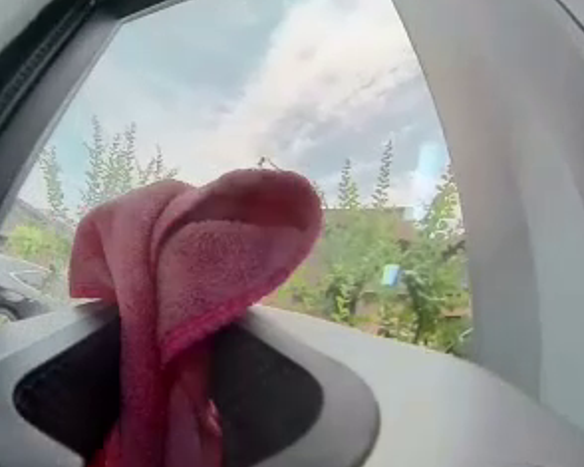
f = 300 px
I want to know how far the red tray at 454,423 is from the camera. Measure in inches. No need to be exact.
This photo doesn't show any red tray.
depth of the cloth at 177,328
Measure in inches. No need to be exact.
The depth is 4 in.
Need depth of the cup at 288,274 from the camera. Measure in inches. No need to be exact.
I don't see any cup in this image.
